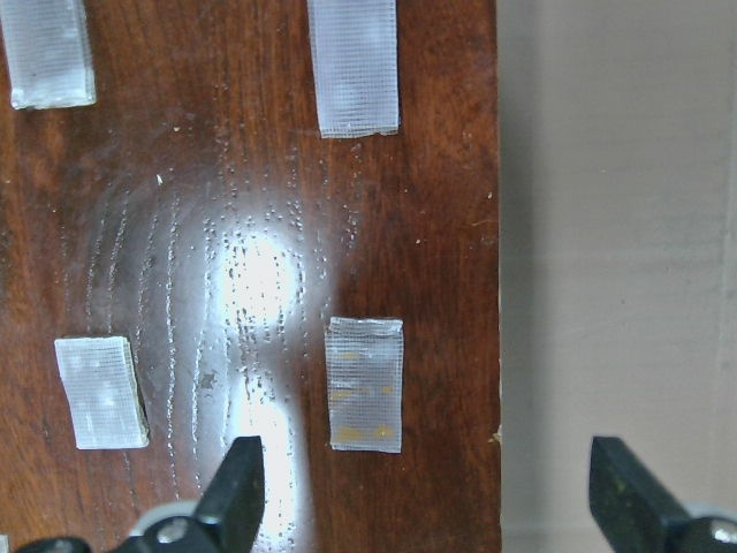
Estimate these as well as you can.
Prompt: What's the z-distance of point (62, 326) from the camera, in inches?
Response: approximately 9.1 inches

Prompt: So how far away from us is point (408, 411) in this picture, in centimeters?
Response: approximately 23.0 centimeters

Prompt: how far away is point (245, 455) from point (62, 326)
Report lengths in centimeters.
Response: approximately 14.7 centimeters

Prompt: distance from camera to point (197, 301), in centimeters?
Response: approximately 22.5 centimeters

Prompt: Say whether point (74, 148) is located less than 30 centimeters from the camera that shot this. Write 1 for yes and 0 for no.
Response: 1

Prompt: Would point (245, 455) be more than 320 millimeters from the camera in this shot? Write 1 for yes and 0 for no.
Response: 0

